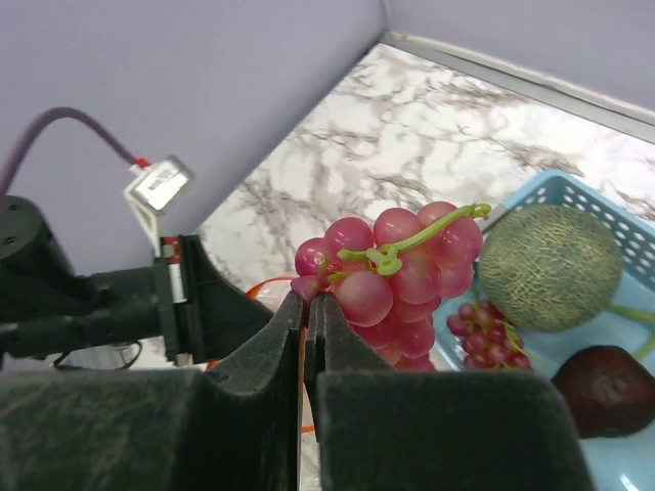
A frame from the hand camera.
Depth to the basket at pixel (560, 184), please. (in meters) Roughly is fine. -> 0.40 meters
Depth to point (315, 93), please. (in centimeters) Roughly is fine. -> 75 centimeters
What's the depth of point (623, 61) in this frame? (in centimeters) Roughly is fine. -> 46 centimeters
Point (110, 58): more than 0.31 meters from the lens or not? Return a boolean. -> true
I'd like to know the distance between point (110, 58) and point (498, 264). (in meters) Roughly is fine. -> 0.55 meters
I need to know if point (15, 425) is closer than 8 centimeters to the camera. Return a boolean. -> true
